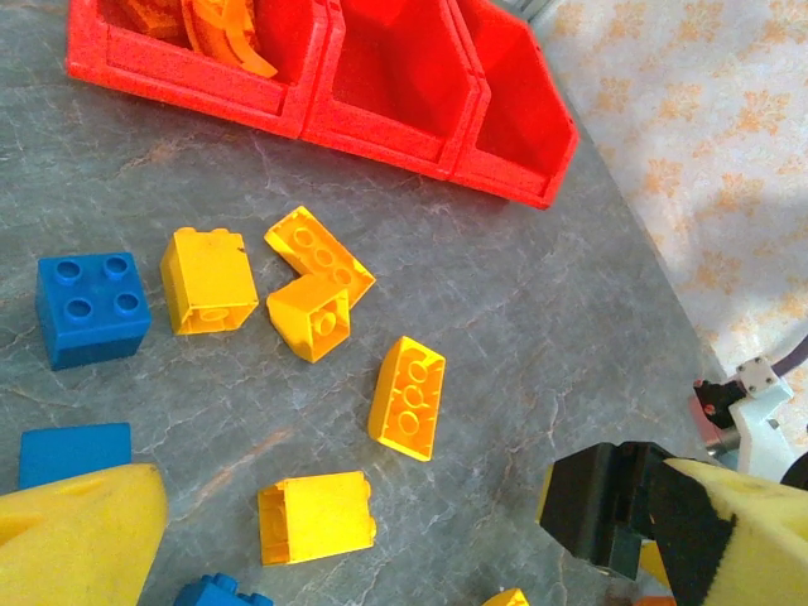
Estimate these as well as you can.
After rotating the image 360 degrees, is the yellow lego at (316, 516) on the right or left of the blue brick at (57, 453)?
Right
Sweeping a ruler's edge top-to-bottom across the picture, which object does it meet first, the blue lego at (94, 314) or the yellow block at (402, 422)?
The blue lego
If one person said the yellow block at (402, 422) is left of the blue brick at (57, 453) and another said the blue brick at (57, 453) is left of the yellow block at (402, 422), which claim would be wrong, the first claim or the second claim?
The first claim
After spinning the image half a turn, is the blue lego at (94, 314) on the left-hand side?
No
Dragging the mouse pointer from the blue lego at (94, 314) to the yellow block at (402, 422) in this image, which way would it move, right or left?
Right
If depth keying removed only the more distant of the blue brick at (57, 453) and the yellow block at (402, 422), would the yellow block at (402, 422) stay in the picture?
No
